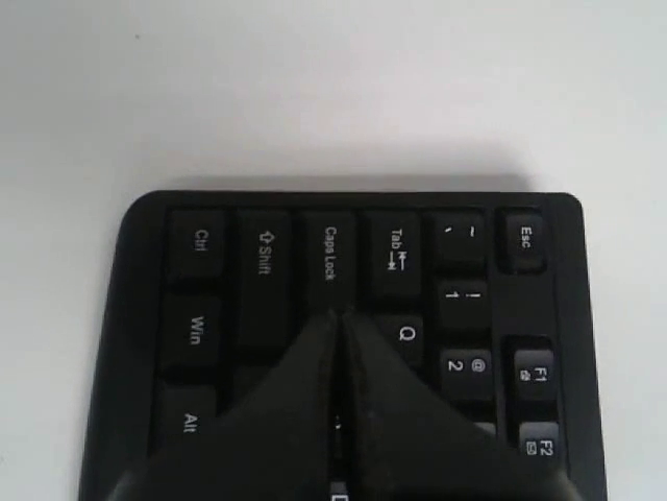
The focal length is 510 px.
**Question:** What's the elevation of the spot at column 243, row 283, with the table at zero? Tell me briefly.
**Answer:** It's 1.8 cm up.

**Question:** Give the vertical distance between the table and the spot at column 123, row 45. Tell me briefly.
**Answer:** It's 0.0 cm up.

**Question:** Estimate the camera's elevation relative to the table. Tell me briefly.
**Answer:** The camera is at 16.6 cm.

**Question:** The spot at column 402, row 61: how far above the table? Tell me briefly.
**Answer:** It's 0.0 cm up.

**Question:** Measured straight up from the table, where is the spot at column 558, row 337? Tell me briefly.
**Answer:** It's 1.7 cm up.

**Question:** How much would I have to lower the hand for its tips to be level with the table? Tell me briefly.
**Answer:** The drop is 4.2 cm.

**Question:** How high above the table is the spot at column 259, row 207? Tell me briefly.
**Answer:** Its height is 1.5 cm.

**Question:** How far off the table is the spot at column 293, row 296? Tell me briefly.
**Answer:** Its height is 1.8 cm.

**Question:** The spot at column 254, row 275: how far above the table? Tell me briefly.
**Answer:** Its height is 1.8 cm.

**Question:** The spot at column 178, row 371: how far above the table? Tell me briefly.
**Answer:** It's 1.7 cm up.

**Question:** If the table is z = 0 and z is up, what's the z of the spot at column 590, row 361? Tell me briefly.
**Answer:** It's 1.7 cm up.

